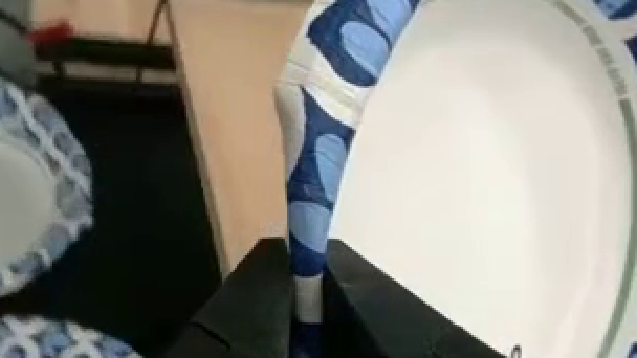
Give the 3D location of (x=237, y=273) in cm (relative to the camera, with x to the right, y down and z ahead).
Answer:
(-1.1, 1.2, 9.1)

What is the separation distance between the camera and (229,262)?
13.17 inches

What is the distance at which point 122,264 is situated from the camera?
1.559 feet

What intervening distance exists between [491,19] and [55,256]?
0.341m

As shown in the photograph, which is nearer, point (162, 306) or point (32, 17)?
point (162, 306)

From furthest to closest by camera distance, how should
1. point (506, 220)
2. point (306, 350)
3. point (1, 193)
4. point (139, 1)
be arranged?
point (139, 1)
point (1, 193)
point (506, 220)
point (306, 350)

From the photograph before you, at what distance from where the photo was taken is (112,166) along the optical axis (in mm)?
527

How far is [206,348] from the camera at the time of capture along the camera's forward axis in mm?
70

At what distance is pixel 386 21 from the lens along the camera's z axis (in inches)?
3.95

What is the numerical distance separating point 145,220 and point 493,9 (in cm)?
39.7

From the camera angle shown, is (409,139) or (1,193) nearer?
(409,139)

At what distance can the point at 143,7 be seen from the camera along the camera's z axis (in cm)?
64.6

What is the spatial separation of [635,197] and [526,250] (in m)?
0.035

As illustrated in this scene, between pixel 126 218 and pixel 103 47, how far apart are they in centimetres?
17.4

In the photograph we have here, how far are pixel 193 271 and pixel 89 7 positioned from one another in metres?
0.285

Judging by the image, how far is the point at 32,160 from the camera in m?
0.481

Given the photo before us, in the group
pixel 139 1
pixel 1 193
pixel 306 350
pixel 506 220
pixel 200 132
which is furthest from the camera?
pixel 139 1

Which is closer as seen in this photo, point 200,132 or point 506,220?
point 506,220

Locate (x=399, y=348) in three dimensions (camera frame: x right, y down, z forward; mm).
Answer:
(8, 17, 72)

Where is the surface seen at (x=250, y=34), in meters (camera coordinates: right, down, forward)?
(-0.047, -0.098, 0.458)

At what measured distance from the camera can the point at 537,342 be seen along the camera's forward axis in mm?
178

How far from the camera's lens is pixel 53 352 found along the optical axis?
0.385 meters

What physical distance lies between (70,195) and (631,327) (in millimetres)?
372
